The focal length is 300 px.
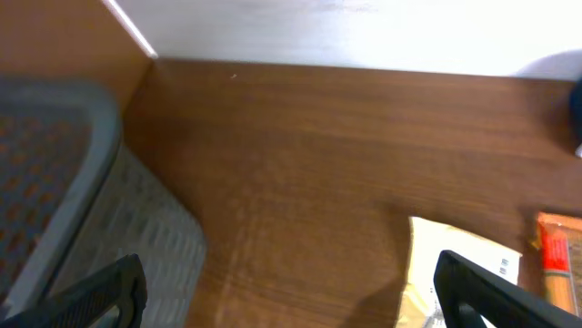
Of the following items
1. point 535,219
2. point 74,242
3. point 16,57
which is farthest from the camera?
point 16,57

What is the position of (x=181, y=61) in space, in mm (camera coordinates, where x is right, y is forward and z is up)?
(-246, 654, 229)

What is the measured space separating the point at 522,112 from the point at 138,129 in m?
0.678

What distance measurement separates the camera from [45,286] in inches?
6.26

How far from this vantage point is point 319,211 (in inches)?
17.47

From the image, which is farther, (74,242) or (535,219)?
(535,219)

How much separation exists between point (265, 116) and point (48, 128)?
0.323 metres

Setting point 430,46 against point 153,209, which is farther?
point 430,46

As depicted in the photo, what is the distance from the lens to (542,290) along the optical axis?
1.152ft

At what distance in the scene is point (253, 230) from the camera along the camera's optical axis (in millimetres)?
448

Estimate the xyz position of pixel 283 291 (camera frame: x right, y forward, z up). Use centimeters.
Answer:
(-1.2, 40.2, -17.2)

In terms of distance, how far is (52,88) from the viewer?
23.1cm

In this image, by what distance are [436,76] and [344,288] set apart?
1.272 ft

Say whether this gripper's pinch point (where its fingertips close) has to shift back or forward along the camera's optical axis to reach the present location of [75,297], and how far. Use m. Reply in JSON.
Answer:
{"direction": "back", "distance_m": 0.027}

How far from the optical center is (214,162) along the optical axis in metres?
0.516

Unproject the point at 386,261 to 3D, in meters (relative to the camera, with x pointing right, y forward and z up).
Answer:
(0.128, 0.396, -0.131)

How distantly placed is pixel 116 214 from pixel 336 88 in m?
0.420

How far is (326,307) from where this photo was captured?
38.4 centimetres

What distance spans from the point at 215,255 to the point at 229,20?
1.337 ft

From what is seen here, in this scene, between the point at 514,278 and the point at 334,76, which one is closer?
the point at 514,278

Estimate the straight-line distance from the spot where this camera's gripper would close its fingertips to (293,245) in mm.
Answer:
343

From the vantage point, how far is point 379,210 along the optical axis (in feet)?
1.410

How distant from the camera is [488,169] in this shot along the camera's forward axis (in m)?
0.427

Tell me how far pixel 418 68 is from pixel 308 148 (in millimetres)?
247

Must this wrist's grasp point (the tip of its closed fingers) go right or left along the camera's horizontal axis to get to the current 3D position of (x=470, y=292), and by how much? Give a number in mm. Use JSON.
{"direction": "right", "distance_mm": 47}

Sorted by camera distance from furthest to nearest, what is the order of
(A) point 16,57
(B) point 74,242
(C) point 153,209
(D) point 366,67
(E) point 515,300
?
(D) point 366,67 → (A) point 16,57 → (C) point 153,209 → (B) point 74,242 → (E) point 515,300

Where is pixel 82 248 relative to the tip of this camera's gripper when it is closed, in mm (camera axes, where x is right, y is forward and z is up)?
(-143, 105, -23)
